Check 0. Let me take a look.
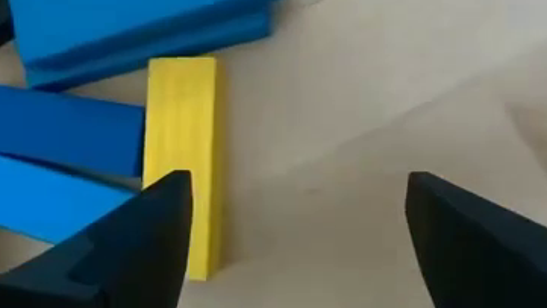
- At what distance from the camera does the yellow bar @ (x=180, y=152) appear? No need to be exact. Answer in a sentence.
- The camera sees the yellow bar @ (x=180, y=152) at a depth of 160 mm.
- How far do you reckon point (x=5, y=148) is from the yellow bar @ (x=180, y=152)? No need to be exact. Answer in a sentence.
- The actual distance between point (x=5, y=148) and the yellow bar @ (x=180, y=152) is close to 68 mm.
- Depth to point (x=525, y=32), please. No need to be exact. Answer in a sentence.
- The range from the camera to point (x=525, y=32) is 155 mm.
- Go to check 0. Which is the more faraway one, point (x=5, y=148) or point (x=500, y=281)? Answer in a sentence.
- Of point (x=5, y=148) and point (x=500, y=281), the one with the larger depth is point (x=5, y=148).
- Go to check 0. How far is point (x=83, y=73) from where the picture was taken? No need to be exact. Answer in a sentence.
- The depth of point (x=83, y=73) is 167 mm.
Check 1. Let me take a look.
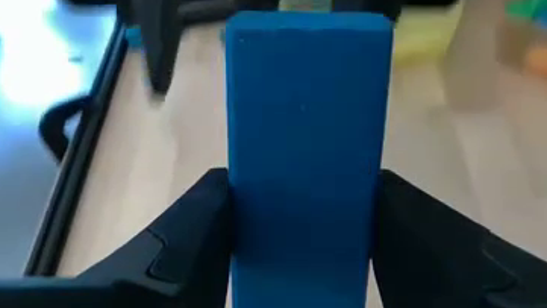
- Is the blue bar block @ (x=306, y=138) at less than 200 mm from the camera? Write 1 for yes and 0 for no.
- 1
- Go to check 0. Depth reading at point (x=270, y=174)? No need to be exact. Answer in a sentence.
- The estimated depth of point (x=270, y=174) from the camera is 169 mm.
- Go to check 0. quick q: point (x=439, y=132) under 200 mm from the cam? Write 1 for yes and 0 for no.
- 1
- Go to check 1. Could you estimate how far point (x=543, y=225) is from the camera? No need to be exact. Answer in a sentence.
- The picture puts point (x=543, y=225) at a depth of 407 mm.
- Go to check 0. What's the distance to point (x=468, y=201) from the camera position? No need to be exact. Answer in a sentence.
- The distance between the lens and point (x=468, y=201) is 92 mm.
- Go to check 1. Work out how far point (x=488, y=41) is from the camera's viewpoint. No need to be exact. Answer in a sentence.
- The depth of point (x=488, y=41) is 541 mm.
